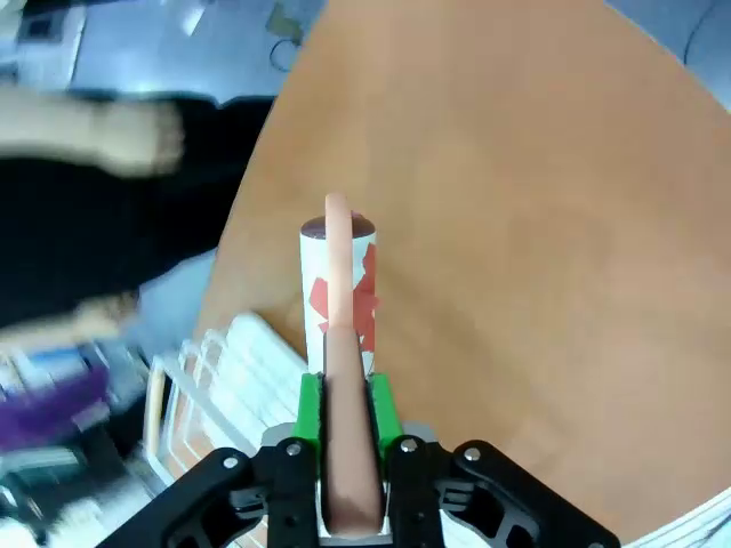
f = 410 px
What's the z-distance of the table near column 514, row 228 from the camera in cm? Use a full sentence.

The depth of the table near column 514, row 228 is 30.6 cm.

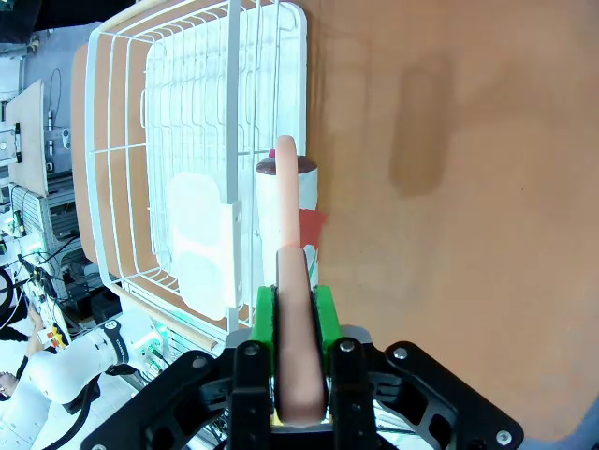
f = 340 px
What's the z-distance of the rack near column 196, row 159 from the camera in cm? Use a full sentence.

The depth of the rack near column 196, row 159 is 51.9 cm.

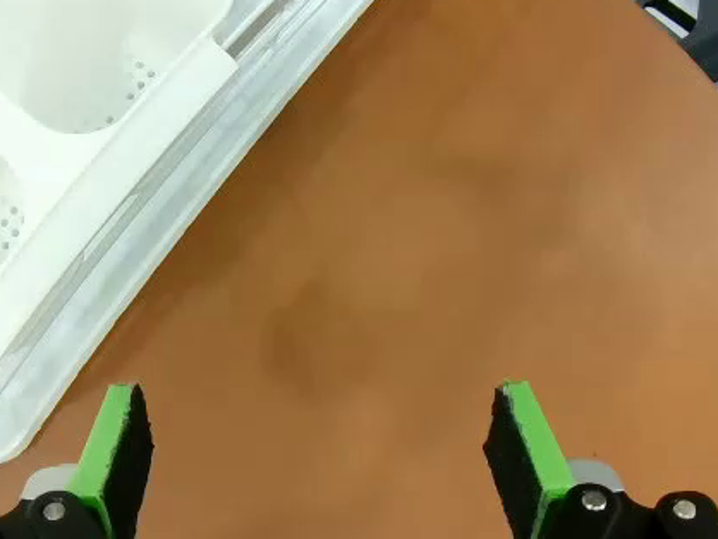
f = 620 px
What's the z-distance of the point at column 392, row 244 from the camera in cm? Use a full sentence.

The depth of the point at column 392, row 244 is 31.7 cm.

